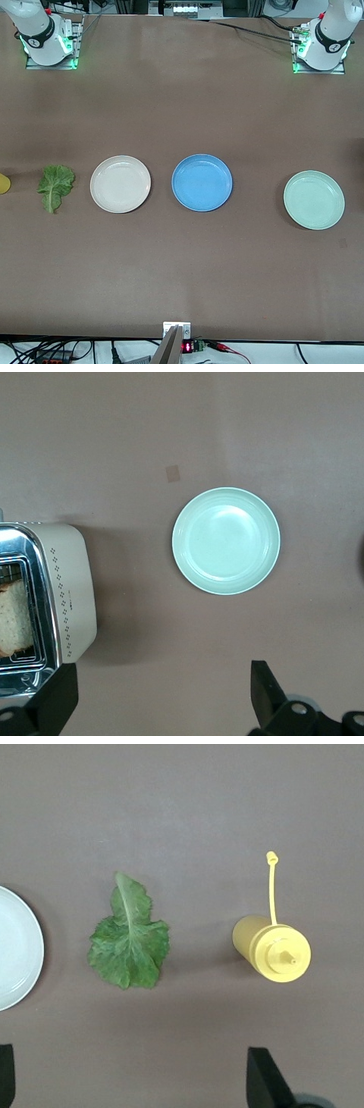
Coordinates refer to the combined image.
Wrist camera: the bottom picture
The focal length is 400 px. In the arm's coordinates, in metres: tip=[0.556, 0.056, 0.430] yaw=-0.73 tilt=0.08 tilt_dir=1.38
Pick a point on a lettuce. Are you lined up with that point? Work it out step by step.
Lettuce: at (128, 940)
Going straight down, the gripper lands at: (163, 940)
Offset right in the picture ~ -0.050 m
Offset up in the picture ~ 0.001 m
Picture right, in the arm's axes = (cos(yaw), sin(yaw)) = (cos(-0.73), sin(-0.73)) = (0.745, -0.667)
Picture up, in the arm's axes = (-sin(yaw), cos(yaw)) = (0.667, 0.745)
Move = offset right * picture right + offset up * picture up = -0.050 * (0.745, -0.667) + 0.001 * (0.667, 0.745) = (-0.037, 0.034) m
New position = tip + move = (0.556, 0.056) + (-0.037, 0.034) = (0.519, 0.090) m
Length of the move = sqrt((-0.037)**2 + 0.034**2) = 0.050 m
Lined up (within 0.02 m)? 0.050 >= 0.02, so no
